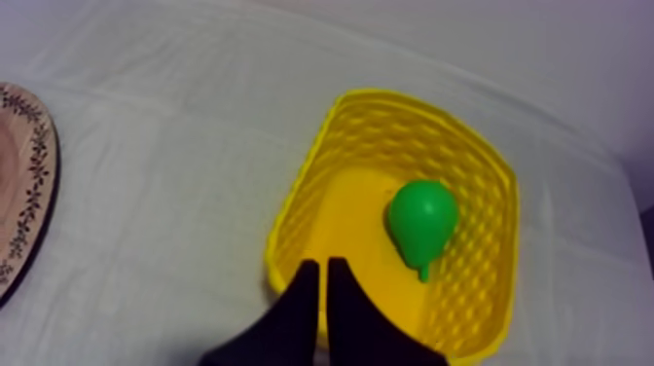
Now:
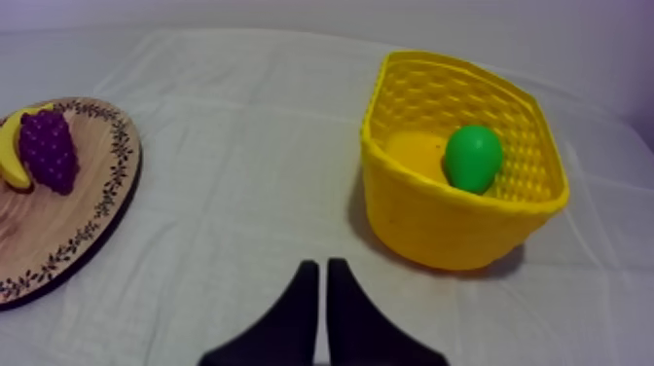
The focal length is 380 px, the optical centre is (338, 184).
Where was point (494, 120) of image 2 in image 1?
[462, 179]
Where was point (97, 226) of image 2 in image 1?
[11, 269]
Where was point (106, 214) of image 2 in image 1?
[19, 255]
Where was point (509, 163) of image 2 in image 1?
[464, 235]
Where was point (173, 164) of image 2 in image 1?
[89, 191]
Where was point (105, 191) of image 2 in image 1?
[19, 223]
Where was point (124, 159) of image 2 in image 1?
[39, 182]
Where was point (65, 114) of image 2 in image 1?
out of view
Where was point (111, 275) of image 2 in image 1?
[26, 323]
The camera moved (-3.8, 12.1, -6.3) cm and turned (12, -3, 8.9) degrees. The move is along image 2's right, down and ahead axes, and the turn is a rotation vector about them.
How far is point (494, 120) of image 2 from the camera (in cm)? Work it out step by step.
In image 1: (462, 179)
Lens distortion: too large to triangulate
Estimated depth: about 40.6 cm
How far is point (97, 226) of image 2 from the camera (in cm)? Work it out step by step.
In image 1: (11, 269)
Lens distortion: too large to triangulate
Estimated depth: about 27.5 cm
